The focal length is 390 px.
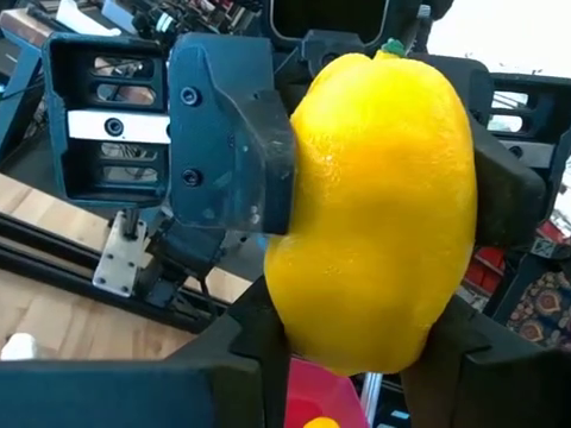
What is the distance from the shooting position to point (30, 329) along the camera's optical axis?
428 millimetres

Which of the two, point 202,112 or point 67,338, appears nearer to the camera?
point 202,112

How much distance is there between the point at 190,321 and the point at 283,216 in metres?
0.531

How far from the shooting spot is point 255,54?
111 millimetres

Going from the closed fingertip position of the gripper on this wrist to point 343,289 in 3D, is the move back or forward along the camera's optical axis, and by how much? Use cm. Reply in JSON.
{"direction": "back", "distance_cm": 3.8}

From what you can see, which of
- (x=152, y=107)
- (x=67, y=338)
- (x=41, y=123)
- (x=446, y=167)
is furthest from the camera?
(x=41, y=123)

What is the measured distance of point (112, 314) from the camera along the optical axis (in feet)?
1.675

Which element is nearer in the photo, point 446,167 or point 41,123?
point 446,167

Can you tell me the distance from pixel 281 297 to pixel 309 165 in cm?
2.7

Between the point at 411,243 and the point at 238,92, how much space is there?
2.38 inches

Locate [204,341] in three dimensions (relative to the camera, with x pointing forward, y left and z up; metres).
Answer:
(0.063, 0.013, -0.021)

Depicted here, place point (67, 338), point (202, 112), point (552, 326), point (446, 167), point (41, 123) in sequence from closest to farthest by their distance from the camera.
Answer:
point (446, 167), point (202, 112), point (67, 338), point (552, 326), point (41, 123)

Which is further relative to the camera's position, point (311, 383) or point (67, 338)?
point (311, 383)

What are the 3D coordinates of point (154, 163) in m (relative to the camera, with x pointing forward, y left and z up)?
(0.139, 0.046, 0.018)

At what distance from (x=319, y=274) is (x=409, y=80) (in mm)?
39

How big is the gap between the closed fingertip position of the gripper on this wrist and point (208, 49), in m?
0.076

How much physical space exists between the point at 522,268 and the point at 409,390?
2.422 ft

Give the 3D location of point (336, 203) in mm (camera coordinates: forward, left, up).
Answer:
(67, -9, 2)

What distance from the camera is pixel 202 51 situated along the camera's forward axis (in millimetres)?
110

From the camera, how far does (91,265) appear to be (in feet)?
1.775

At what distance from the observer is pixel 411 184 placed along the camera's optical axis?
0.211 ft

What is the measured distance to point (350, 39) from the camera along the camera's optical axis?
0.148m

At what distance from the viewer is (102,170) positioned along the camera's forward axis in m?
0.145

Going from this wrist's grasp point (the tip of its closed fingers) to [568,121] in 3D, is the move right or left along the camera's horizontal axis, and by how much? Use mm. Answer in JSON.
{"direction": "right", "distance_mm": 87}

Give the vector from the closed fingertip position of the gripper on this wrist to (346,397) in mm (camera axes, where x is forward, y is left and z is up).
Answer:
(503, -83, -276)

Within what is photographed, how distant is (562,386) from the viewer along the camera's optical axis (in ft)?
0.125

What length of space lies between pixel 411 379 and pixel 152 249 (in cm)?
46.8
